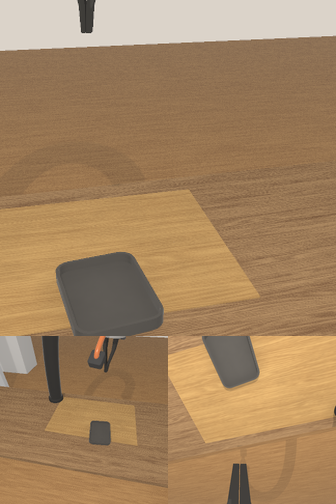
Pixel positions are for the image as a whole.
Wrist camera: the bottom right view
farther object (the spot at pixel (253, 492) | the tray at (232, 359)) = spot at pixel (253, 492)
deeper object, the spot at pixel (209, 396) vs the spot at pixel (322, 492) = spot at pixel (322, 492)
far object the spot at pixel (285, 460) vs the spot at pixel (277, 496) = spot at pixel (277, 496)
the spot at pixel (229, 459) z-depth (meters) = 1.48
